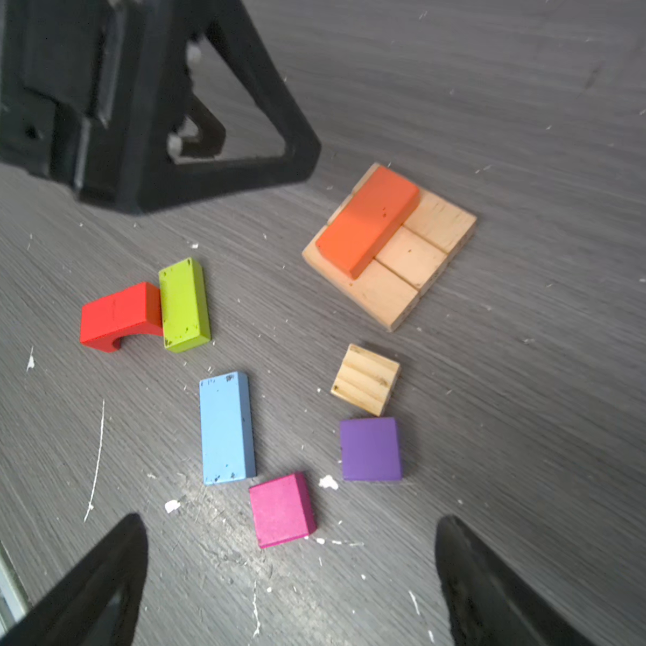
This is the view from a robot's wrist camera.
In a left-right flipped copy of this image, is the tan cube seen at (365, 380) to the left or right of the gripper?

left

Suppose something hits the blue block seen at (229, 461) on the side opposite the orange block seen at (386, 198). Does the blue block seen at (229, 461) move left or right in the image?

right

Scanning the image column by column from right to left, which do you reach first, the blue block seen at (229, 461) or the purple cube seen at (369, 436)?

the purple cube

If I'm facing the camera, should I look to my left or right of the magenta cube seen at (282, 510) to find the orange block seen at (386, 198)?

left

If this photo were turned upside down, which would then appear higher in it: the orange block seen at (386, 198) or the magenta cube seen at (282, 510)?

the magenta cube

